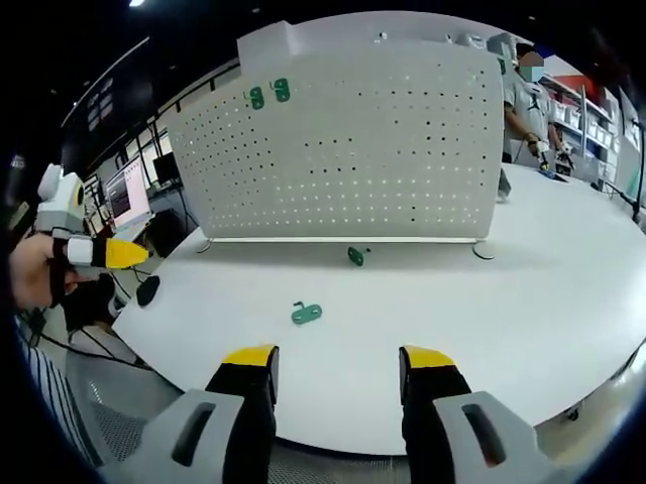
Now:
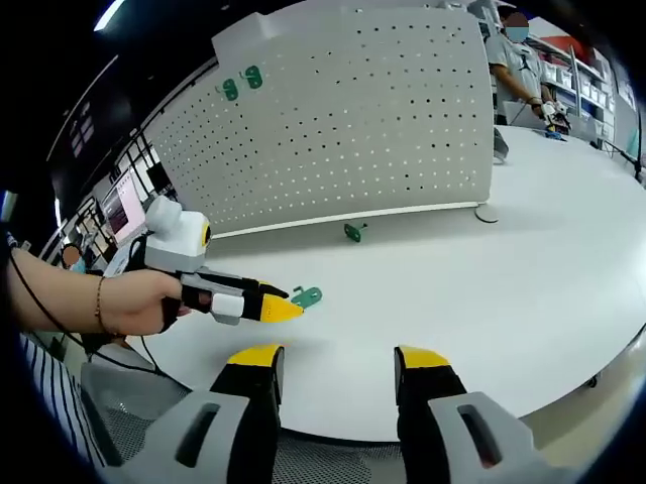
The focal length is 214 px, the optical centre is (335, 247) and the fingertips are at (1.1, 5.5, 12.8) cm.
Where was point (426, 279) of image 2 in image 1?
[423, 307]
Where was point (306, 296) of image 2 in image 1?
[307, 312]
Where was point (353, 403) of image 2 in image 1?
[348, 415]
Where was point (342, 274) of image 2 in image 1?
[343, 294]
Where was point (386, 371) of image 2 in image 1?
[381, 385]
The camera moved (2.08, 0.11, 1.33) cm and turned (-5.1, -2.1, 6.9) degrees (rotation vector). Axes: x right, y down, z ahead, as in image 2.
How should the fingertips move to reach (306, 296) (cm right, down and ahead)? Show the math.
Same point in image 1: (307, 312)
Lens distortion: small
With the camera's turn undone = (307, 312) rotated by (5.1, 2.1, -6.9) degrees = (322, 294)
Parallax in x = 322 - 306 = 16 px
Pixels from centre = 322 - 335 = -13 px
Depth = (focal length × move right - pixels from centre × move ahead) / parallax = (214 × 2.08 - (-13) × 1.33) / 16 = (445.12 - (-17.29)) / 16 = 462.41 / 16 = 28.9 cm
Right of the camera ≈ -4.1 cm
Down from the camera ≈ 6.9 cm
Offset = (right, down, depth) - fingertips = (-4.1, 6.9, 28.9) - (1.1, 5.5, 12.8) = (-5.2, 1.4, 16.1) cm
Between the fingers? no
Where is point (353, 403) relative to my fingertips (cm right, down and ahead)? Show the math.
Same point in image 1: (348, 415)
Lens distortion: too large to triangulate
Depth by eye ≈ 17.6 cm
Right of the camera ≈ 1.8 cm
Down from the camera ≈ 16.1 cm
Offset = (right, down, depth) - fingertips = (1.8, 16.1, 17.6) - (1.1, 5.5, 12.8) = (0.7, 10.6, 4.8) cm
Between the fingers? no
